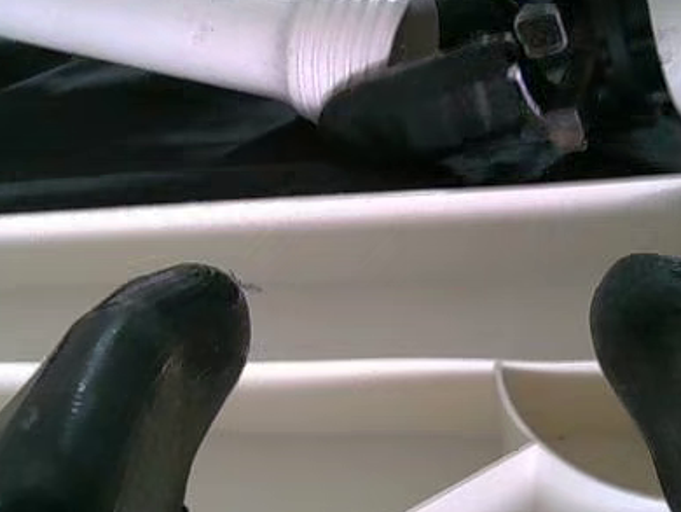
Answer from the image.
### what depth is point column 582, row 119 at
About 217mm.

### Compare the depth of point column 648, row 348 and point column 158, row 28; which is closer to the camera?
Point column 648, row 348.

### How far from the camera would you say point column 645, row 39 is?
About 193mm.

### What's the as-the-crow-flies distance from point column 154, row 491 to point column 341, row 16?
About 205mm.

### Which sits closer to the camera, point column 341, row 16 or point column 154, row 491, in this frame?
Point column 154, row 491.

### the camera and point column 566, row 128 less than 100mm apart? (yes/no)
No.

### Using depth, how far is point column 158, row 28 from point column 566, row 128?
About 170mm.

